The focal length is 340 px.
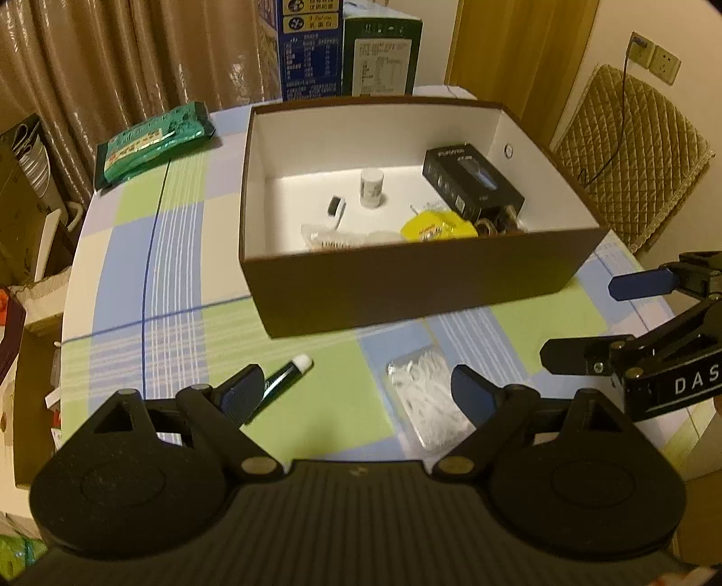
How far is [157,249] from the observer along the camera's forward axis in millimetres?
366

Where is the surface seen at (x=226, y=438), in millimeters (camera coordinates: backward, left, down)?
(-70, 31, 35)

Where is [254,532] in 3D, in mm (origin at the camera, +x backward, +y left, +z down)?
(-43, 17, 40)

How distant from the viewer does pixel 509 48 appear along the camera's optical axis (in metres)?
0.614

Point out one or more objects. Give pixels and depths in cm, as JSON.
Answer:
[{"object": "tabletop", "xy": [181, 280], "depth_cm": 34.4}]

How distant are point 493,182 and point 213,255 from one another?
35.7 centimetres

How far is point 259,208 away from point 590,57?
3.419 ft

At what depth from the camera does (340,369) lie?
300 millimetres

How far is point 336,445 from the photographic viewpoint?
25.9 centimetres

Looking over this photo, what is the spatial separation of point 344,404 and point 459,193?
27.9 cm

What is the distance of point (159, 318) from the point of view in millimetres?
315

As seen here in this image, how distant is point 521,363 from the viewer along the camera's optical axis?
306 millimetres

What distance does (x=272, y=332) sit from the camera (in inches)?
11.84

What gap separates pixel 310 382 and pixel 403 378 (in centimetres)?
8.3

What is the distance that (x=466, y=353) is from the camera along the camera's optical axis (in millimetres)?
313

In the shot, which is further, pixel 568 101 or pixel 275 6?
pixel 568 101

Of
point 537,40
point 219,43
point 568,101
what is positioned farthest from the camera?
point 219,43

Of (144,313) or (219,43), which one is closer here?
(144,313)
